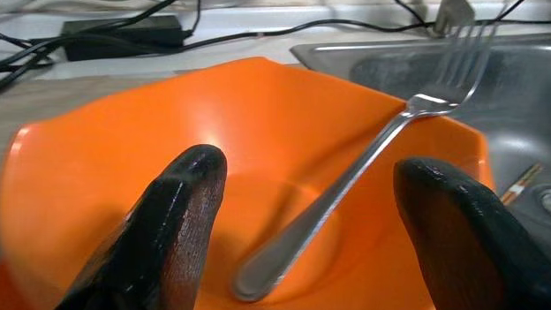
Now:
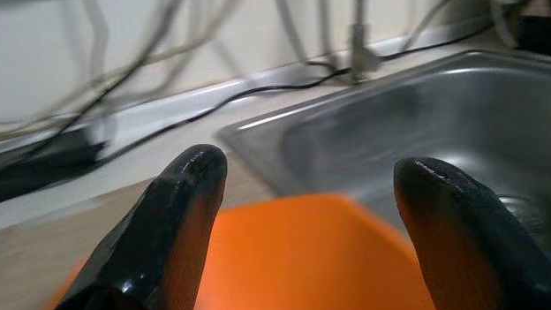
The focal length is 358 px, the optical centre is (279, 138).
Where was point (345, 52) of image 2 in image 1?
[437, 5]
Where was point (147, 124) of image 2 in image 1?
[229, 26]
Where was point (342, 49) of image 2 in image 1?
[434, 2]
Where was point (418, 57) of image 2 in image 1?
[513, 29]
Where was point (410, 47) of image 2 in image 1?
[506, 16]
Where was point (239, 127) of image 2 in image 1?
[314, 48]
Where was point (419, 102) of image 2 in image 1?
[501, 73]
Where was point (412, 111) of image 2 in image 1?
[491, 81]
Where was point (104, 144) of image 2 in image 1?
[189, 33]
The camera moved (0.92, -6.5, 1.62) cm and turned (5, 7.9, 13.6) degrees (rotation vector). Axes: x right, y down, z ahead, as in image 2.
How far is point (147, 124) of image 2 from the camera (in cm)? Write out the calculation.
Match in image 1: (229, 26)
Lens distortion: small
Corrected for the turn = (229, 26) rotated by (-5, -7.9, -13.6) degrees = (158, 77)
Disparity in y = 77 - 124 = -47 px
Pixels from centre = 77 - 138 = -61 px
Depth = (focal length * move down - pixels from centre * move ahead) / disparity = (358 * (-6.5) - (-61) * 1.62) / (-47) = (-2327 - (-98.82)) / (-47) = -2228.18 / (-47) = 47.4 cm
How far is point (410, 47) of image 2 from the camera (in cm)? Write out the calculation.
Match in image 1: (506, 16)
Lens distortion: small
Corrected for the turn = (506, 16) rotated by (-5, -7.9, -13.6) degrees = (410, 17)
Disparity in y = 17 - 47 = -30 px
Pixels from centre = 17 - 138 = -121 px
Depth = (focal length * move down - pixels from centre * move ahead) / disparity = (358 * (-6.5) - (-121) * 1.62) / (-30) = (-2327 - (-196.02)) / (-30) = -2130.98 / (-30) = 71.0 cm
